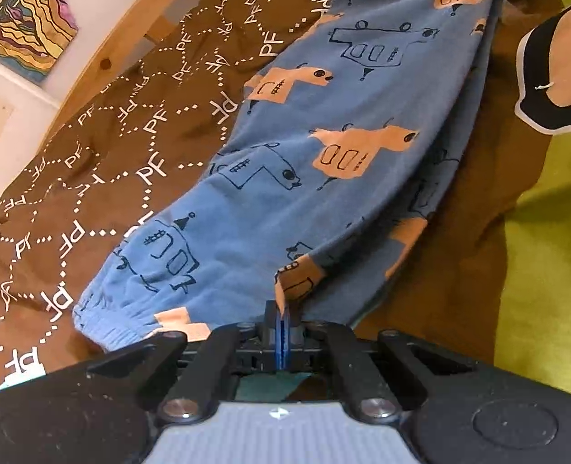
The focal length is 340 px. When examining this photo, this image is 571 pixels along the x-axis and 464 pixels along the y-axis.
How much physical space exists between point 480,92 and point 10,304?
39.6 centimetres

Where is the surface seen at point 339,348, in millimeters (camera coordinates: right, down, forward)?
(15, 32, 87)

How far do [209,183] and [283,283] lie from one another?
0.100 metres

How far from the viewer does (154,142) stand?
312mm

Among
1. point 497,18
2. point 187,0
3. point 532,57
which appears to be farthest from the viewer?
point 187,0

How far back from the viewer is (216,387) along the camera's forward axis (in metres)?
0.067

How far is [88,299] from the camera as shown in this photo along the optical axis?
17.9 centimetres

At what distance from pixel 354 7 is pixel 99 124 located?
0.339 meters

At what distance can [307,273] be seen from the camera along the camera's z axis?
156mm

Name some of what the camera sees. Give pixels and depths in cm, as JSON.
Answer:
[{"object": "brown fabric bedspread", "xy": [150, 133], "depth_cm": 32.5}]

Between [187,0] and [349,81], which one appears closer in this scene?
[349,81]

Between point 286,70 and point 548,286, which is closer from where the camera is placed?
point 548,286

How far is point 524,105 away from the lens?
139mm

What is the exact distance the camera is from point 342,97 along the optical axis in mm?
235

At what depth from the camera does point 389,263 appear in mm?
153

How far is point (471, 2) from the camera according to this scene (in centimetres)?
17.8

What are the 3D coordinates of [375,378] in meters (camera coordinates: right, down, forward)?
(0.020, 0.033, 0.068)

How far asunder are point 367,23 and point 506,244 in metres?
0.226
